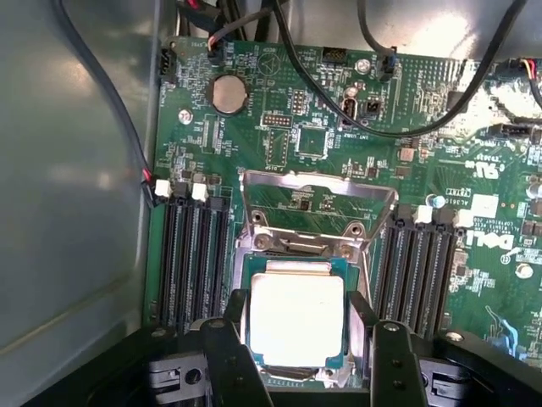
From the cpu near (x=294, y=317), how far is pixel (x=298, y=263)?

2.4 centimetres.

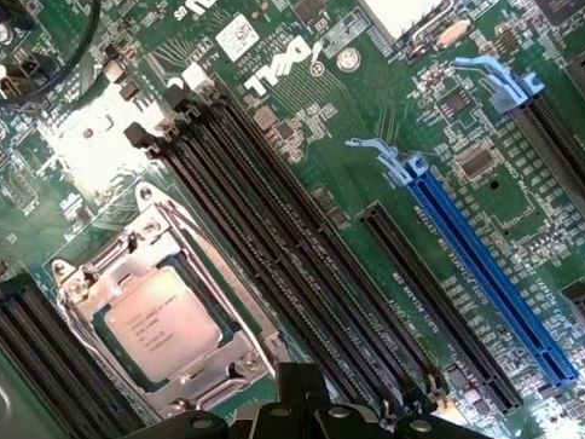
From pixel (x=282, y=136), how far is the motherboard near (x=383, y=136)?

3.7 centimetres.

